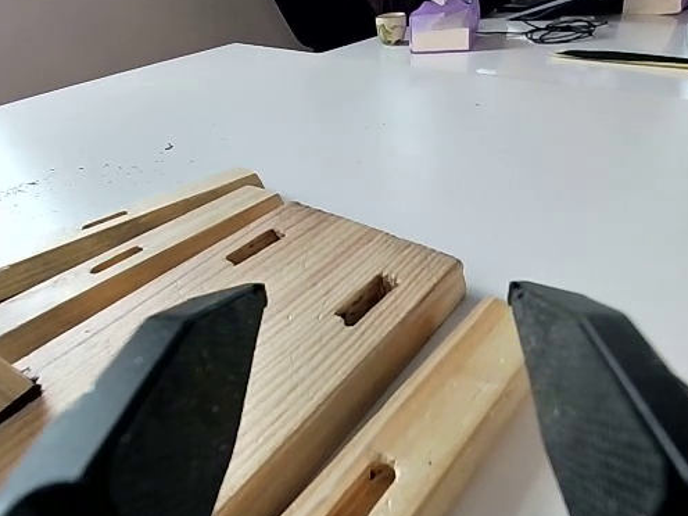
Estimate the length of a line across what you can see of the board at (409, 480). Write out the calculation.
True size ≈ 3.8 cm
Opposite edges: (358, 433), (446, 514)
Size in the image = √((446 − 358)² + (514 − 433)²) = 120 px
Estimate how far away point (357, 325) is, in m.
0.185
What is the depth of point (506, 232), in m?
0.271
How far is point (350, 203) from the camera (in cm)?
32.1
